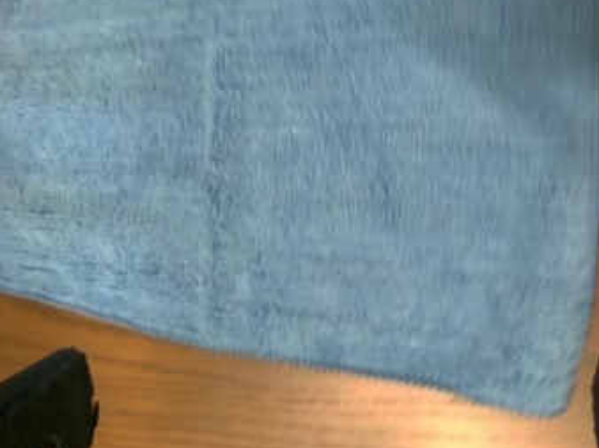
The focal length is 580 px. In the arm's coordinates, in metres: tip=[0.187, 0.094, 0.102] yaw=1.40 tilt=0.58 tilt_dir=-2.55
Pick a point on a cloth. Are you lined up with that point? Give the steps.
Cloth: at (291, 39)
Where the gripper would land: (474, 276)
Error right in the image ≈ -0.072 m
Error up in the image ≈ 0.087 m
Image right, in the arm's axes = (cos(yaw), sin(yaw)) = (cos(1.40), sin(1.40)) = (0.170, 0.985)
Image up, in the arm's axes = (-sin(yaw), cos(yaw)) = (-0.985, 0.170)
Move = error right × image right + error up × image up = -0.072 × (0.170, 0.985) + 0.087 × (-0.985, 0.170) = (-0.098, -0.056) m
Target = tip + move = (0.187, 0.094) + (-0.098, -0.056) = (0.089, 0.038) m
Length of the move = √((-0.098)² + (-0.056)²) = 0.113 m
Lined up (within 0.02 m)? 0.113 ≥ 0.02, so no
